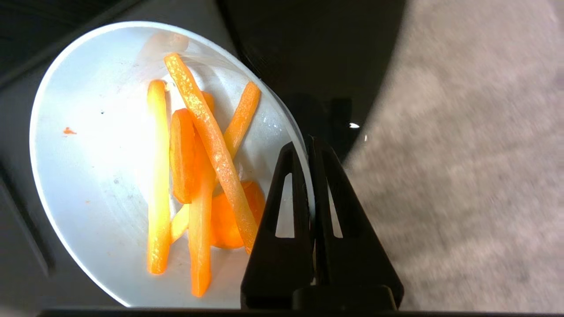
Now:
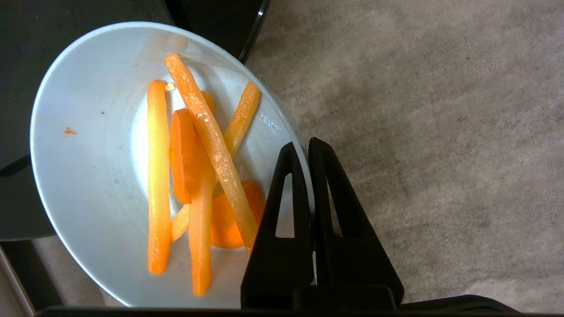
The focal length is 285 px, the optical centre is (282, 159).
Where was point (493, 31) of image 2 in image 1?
[537, 93]
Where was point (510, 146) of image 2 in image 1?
[551, 204]
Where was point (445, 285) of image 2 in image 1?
out of view
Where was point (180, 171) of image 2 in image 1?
moved
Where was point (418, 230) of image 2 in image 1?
[455, 282]
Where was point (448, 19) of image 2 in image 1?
[492, 79]
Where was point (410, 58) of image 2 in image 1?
[452, 115]
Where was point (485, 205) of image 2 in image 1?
[524, 260]
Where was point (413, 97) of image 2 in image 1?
[455, 153]
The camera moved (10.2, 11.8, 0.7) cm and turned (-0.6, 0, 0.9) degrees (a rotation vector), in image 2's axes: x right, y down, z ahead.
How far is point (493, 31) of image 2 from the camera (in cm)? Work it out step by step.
Match in image 1: (537, 93)
Lens distortion: small
Corrected for the turn = (537, 93) rotated by (0.6, 0, -0.9) degrees = (537, 86)
Parallax in y = 86 − 31 = 55 px
Pixels from centre = 86 − 159 = -73 px
Depth = (focal length × move down − pixels from centre × move ahead) / parallax = (285 × 11.8 − (-73) × 0.7) / 55 = (3363 − (-51.1)) / 55 = 3414.1 / 55 = 62.1 cm
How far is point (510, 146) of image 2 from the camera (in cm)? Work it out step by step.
Match in image 1: (551, 204)
Lens distortion: small
Corrected for the turn = (551, 204) rotated by (0.6, 0, -0.9) degrees = (551, 197)
Parallax in y = 197 − 146 = 51 px
Pixels from centre = 197 − 159 = 38 px
Depth = (focal length × move down − pixels from centre × move ahead) / parallax = (285 × 11.8 − 38 × 0.7) / 51 = (3363 − 26.6) / 51 = 3336.4 / 51 = 65.4 cm
